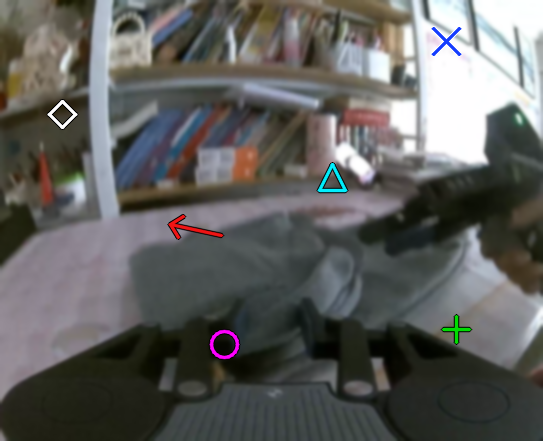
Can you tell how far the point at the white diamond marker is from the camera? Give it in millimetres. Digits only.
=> 654
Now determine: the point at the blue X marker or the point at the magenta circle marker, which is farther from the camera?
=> point at the blue X marker
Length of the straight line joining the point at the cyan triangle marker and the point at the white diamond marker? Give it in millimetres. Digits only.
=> 845
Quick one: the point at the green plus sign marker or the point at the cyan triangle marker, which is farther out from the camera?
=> point at the cyan triangle marker
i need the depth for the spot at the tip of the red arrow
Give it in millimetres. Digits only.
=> 495
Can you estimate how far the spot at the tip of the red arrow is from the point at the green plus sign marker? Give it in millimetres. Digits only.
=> 468
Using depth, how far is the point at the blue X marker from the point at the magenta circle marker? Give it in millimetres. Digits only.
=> 1823
